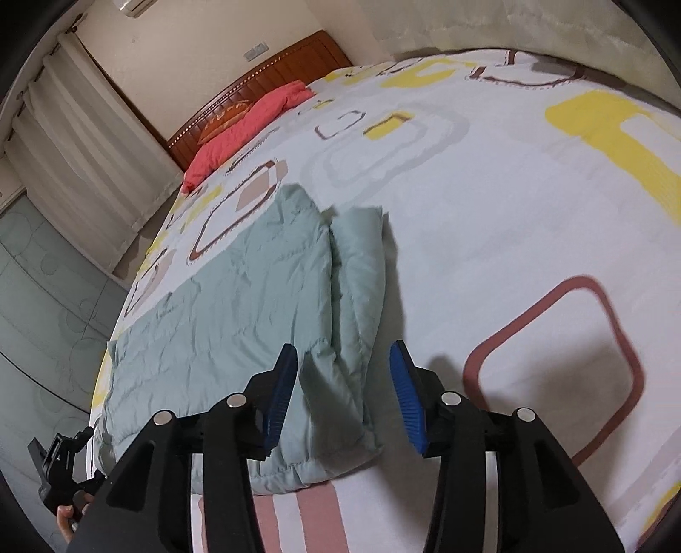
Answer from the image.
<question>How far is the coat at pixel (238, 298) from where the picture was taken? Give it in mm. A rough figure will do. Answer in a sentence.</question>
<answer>The coat at pixel (238, 298) lies at roughly 211 mm from the camera.</answer>
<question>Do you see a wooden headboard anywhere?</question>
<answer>Yes.</answer>
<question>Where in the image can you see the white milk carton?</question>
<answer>There isn't a white milk carton in this view.</answer>
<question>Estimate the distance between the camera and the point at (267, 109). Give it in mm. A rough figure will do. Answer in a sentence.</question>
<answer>The camera's distance to the point at (267, 109) comes out to 1045 mm.</answer>
